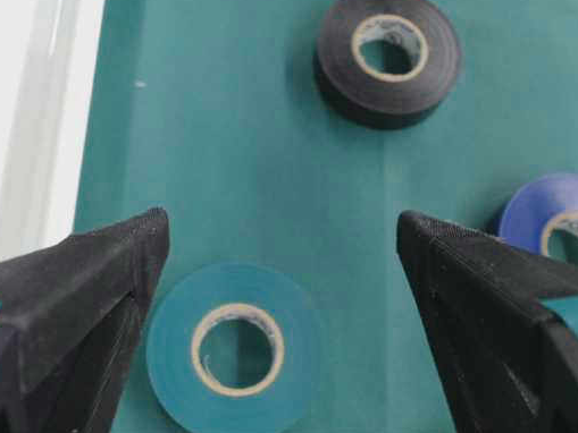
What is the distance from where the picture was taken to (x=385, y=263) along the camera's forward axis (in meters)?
0.330

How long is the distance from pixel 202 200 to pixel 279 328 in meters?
0.070

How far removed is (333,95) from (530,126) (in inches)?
4.05

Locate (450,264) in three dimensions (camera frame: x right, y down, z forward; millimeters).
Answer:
(29, 9, 131)

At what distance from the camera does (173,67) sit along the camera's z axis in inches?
13.65

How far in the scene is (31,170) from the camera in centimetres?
31.7

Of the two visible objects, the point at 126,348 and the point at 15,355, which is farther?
the point at 126,348

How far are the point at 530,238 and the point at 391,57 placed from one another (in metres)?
0.115

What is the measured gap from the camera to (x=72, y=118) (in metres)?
0.288

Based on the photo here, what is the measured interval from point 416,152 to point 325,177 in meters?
0.048

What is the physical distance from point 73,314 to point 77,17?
230mm

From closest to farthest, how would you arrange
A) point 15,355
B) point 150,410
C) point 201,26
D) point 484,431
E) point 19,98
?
point 15,355, point 484,431, point 150,410, point 19,98, point 201,26

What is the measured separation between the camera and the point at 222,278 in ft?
0.988

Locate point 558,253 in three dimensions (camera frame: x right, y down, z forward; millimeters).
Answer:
(125, 17, 341)

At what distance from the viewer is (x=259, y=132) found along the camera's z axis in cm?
34.2

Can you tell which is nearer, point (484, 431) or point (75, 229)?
point (484, 431)

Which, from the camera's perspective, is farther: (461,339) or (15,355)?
(461,339)

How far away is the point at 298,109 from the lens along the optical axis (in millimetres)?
349

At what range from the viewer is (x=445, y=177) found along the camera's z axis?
0.349m

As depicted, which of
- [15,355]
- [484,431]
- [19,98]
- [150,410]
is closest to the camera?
[15,355]

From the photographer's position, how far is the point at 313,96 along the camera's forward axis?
353mm

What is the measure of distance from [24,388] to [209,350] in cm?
21.6

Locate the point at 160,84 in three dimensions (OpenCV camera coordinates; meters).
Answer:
(-0.061, -0.063, 0.343)
